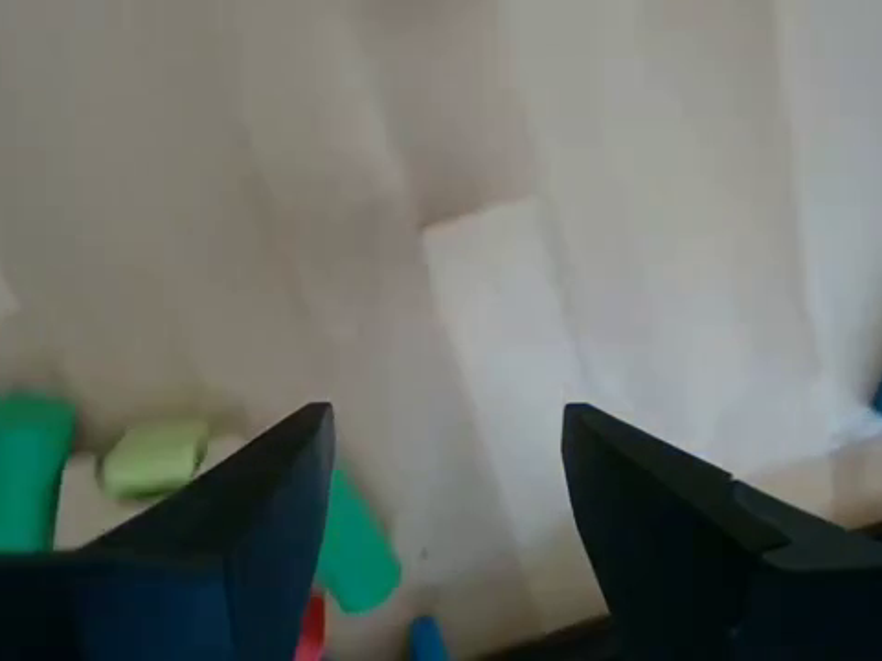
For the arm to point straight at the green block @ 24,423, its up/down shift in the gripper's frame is 1.7 in down.
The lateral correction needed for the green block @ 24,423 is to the left.
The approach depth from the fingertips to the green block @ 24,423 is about 3.2 in.
